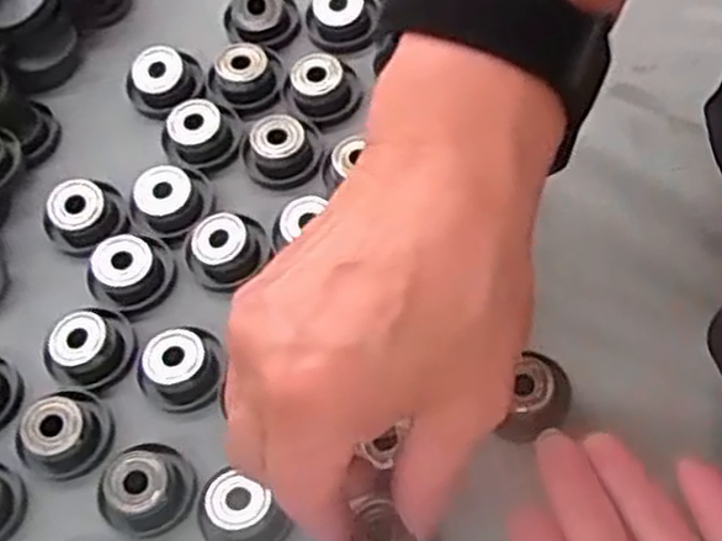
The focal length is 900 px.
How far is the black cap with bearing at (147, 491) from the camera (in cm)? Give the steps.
Endpoints: (98, 490), (196, 490)
Physical size ≈ 3.4 cm
Size in pixels = 196 − 98 = 98 px
Distance from the camera = focal length × physical size / size in pixels = 900 × 3.4 / 98 = 31.2 cm
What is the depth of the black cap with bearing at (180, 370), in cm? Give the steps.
Endpoints: (136, 369), (223, 369)
Physical size ≈ 3.2 cm
Size in pixels = 223 − 136 = 87 px
Distance from the camera = focal length × physical size / size in pixels = 900 × 3.2 / 87 = 33.1 cm
